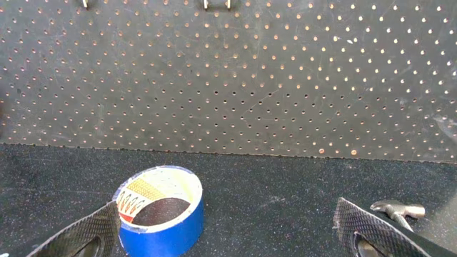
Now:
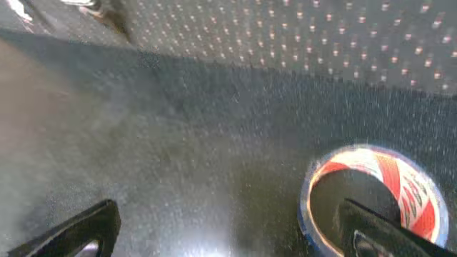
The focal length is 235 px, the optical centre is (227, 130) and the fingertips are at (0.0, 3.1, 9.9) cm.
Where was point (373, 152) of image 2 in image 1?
[168, 168]
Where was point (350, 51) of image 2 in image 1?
[167, 129]
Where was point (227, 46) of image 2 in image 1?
[88, 132]
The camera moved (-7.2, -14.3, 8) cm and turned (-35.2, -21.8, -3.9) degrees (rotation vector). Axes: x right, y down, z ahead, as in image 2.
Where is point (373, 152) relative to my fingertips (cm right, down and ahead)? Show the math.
In image 1: (168, 168)
Lens distortion: small
Corrected for the turn = (168, 168) rotated by (35.2, 21.8, 3.9) degrees = (263, 13)
Shift in y = 13 - 152 = -139 px
Pixels from centre = 13 - 130 = -117 px
Depth = (focal length * move down - pixels from centre * move ahead) / shift = (235 * (-14.3) - (-117) * 8) / (-139) = (-3360.5 - (-936)) / (-139) = -2424.5 / (-139) = 17.4 cm
Right of the camera ≈ 11.0 cm
Down from the camera ≈ 1.6 cm
Offset = (right, down, depth) - fingertips = (11.0, 1.6, 17.4) - (0.0, 3.1, 9.9) = (11.0, -1.5, 7.5) cm
Is that point where the fingertips would close? no
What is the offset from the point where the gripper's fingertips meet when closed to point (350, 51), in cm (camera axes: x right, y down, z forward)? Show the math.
In image 1: (167, 129)
Lens distortion: small
Corrected for the turn = (167, 129) rotated by (35.2, 21.8, 3.9) degrees = (264, -39)
Shift in y = -39 - 51 = -90 px
Pixels from centre = -39 - 130 = -169 px
Depth = (focal length * move down - pixels from centre * move ahead) / shift = (235 * (-14.3) - (-169) * 8) / (-90) = (-3360.5 - (-1352)) / (-90) = -2008.5 / (-90) = 22.3 cm
Right of the camera ≈ 11.9 cm
Down from the camera ≈ -7.7 cm
Offset = (right, down, depth) - fingertips = (11.9, -7.7, 22.3) - (0.0, 3.1, 9.9) = (11.9, -10.8, 12.4) cm
Is that point where the fingertips would close? no
